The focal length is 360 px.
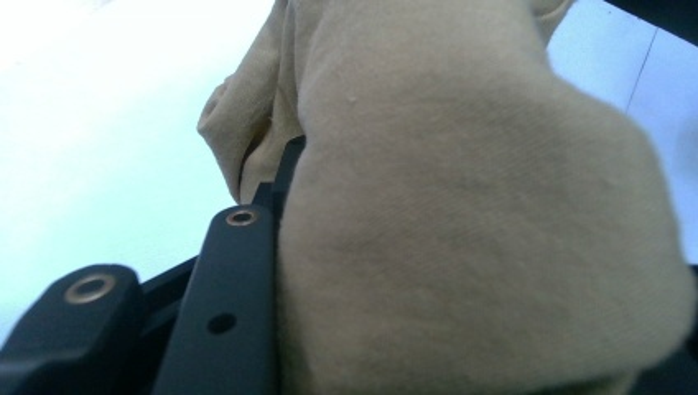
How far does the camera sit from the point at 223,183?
0.766 feet

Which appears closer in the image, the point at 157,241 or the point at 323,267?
the point at 323,267

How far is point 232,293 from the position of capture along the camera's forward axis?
0.200 feet

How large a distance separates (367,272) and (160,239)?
0.626 ft

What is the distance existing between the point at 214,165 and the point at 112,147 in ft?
0.218

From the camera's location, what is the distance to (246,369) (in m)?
0.048

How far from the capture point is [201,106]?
254 millimetres

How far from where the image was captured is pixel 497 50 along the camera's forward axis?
6.3 centimetres

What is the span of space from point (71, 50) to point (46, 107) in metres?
0.051

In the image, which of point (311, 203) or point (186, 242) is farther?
point (186, 242)

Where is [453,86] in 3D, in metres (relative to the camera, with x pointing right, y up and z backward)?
(0.018, 0.019, -0.061)

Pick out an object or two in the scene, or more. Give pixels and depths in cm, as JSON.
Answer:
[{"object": "fabric", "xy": [460, 214], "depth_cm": 5.8}]

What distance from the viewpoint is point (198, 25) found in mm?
283

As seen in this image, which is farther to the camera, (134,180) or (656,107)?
(656,107)

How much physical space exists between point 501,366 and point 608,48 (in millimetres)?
399

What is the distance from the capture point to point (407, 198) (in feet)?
0.202

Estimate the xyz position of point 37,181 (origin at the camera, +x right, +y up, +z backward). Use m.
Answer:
(-0.190, 0.010, -0.216)

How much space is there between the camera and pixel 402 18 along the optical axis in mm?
69
